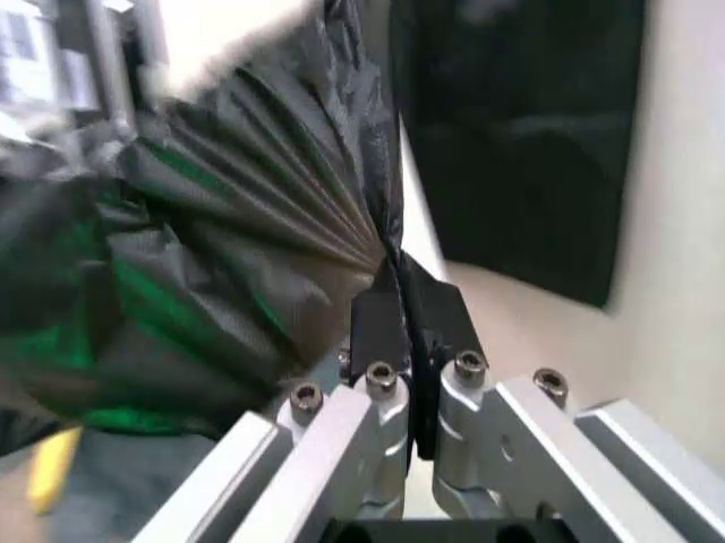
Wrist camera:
- The spot at pixel (642, 401) further away than the spot at pixel (710, 106)? (yes/no)
= Yes
- Are the camera and the spot at pixel (24, 68) separated by more than 1300 mm? (yes/no)
= No
- Estimate how far from the lens the spot at pixel (431, 35) is. Give it in mm. Digits only.
= 370
- depth check: the spot at pixel (484, 67) beyond the spot at pixel (424, 125)? (yes/no)
= No
- Looking at this photo, what's the depth of the spot at pixel (496, 209) (mm)? Digits only.
= 351
- Using depth, how far is the spot at pixel (642, 401) from the spot at pixel (484, 67) (mm)? Digits only.
= 271
